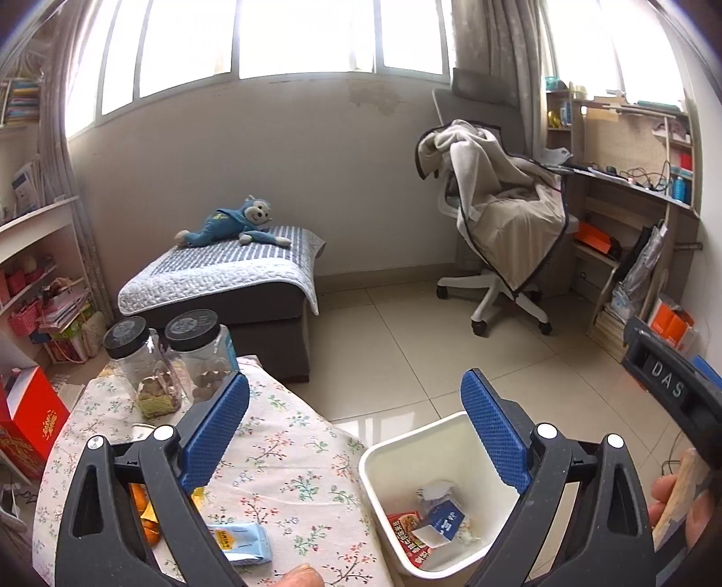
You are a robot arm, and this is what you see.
Query: I want to know how far the point at (219,357) is from the camera. Answer in cm. Roughly is fine. Say it as you would aloud.
Result: thirty-eight centimetres
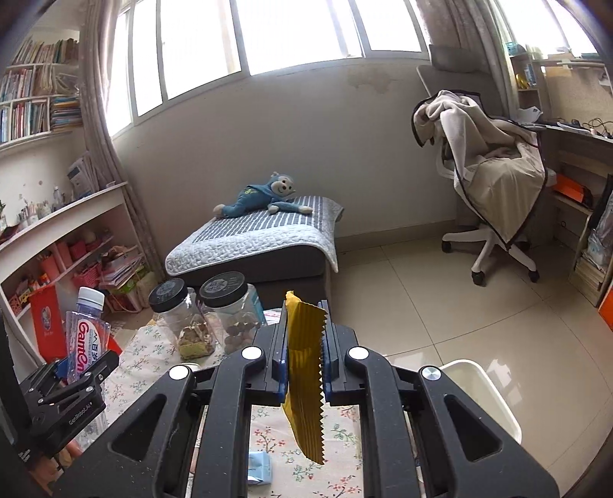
Query: I want to know how far the point at (408,381) is from the camera. Answer in cm. Roughly is fine. Say it as you would aloud.
Result: seven centimetres
